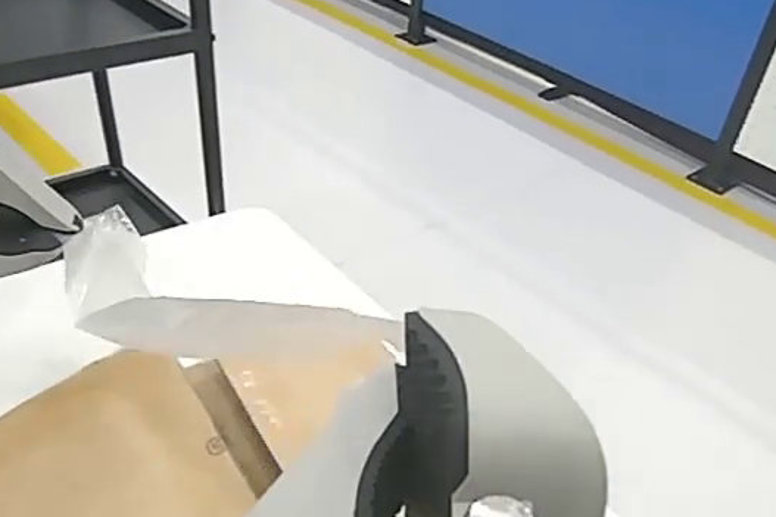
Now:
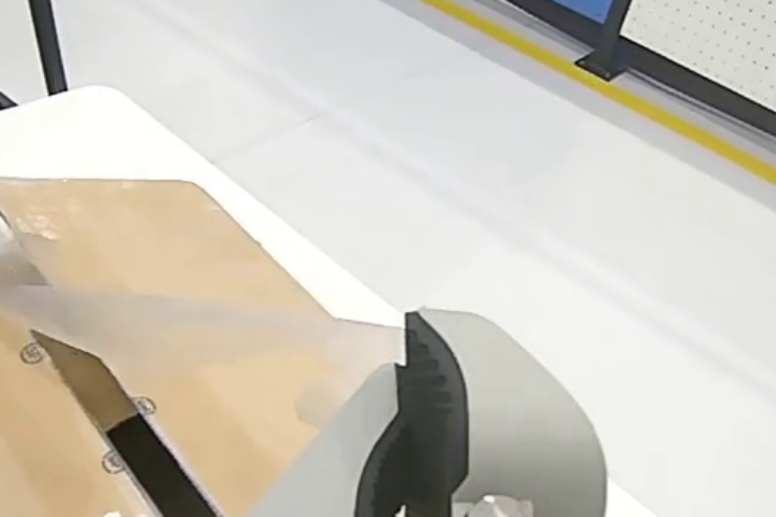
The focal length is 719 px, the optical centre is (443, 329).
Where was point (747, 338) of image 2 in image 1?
out of view
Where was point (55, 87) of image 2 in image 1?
[215, 208]
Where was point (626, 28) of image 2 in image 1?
[740, 145]
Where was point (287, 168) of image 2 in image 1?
[404, 272]
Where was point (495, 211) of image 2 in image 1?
[602, 321]
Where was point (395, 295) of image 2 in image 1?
hidden
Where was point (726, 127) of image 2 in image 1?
out of view
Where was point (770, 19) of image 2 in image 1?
out of view
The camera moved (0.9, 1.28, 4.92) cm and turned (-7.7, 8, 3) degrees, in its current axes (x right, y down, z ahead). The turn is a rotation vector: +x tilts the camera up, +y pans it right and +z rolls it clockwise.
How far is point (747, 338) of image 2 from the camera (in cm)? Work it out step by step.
Match in image 1: out of view, so can't triangulate
Estimated depth ≈ 156.8 cm
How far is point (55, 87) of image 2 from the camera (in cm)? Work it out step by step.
Match in image 1: (215, 208)
Lens distortion: too large to triangulate
Estimated depth ≈ 89.1 cm
